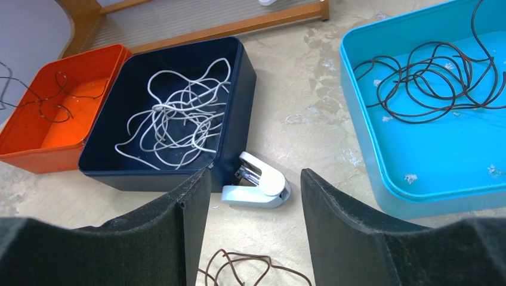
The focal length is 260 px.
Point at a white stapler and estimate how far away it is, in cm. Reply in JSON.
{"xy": [268, 193], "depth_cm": 24.3}
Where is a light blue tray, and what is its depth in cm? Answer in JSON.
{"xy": [449, 150], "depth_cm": 23.6}
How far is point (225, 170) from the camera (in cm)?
25.8
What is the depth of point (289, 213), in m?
0.255
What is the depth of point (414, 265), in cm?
4.7
